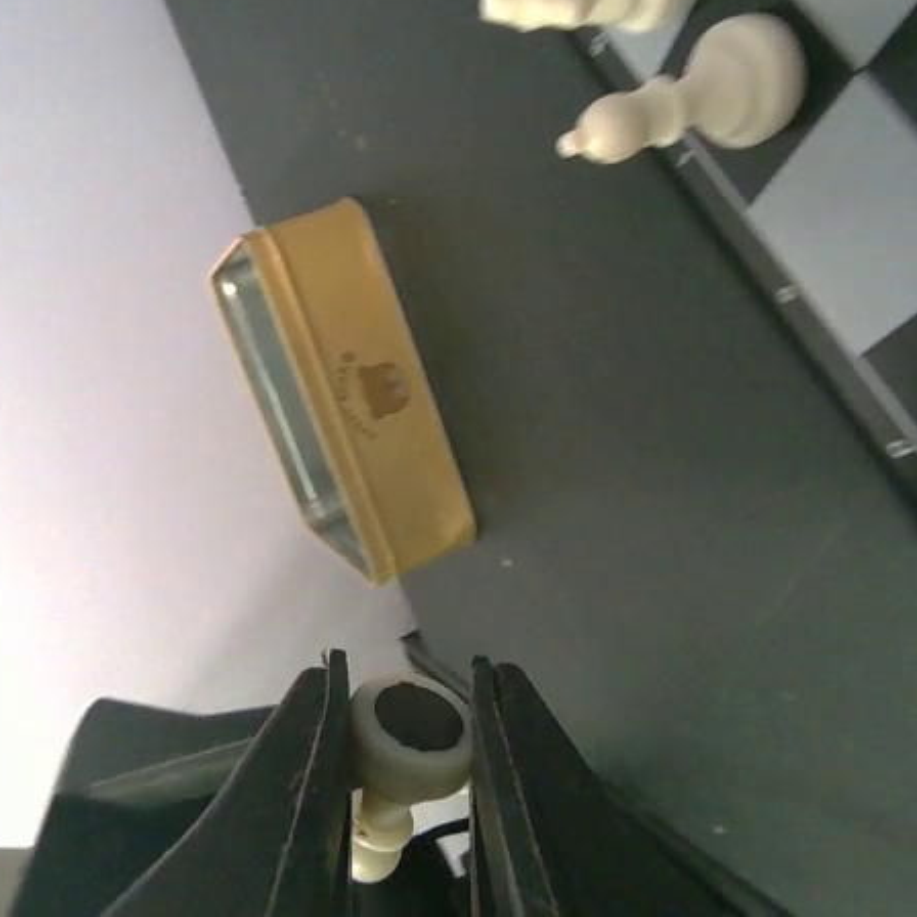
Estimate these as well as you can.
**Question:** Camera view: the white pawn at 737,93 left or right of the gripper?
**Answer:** It's right for the white pawn at 737,93.

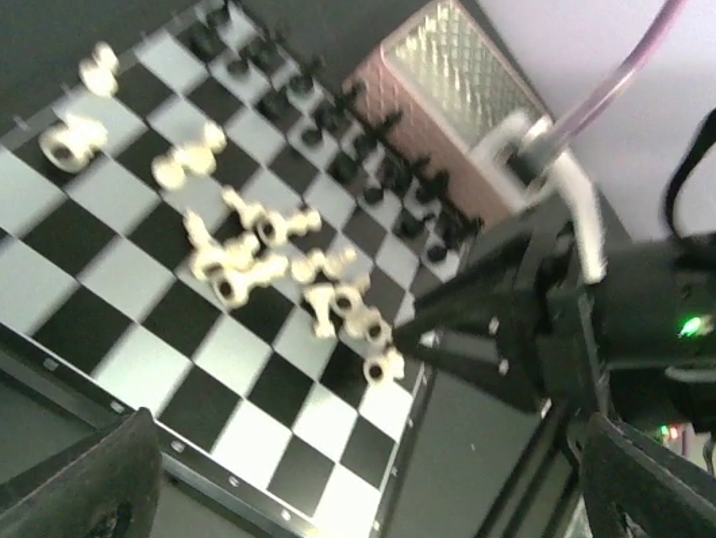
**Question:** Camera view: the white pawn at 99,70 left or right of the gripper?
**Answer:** It's left for the white pawn at 99,70.

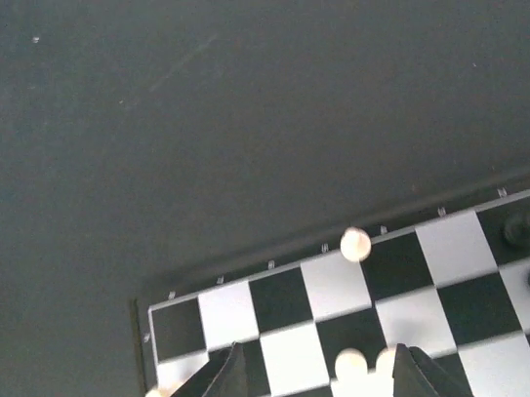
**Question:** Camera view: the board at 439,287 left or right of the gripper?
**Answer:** It's right for the board at 439,287.

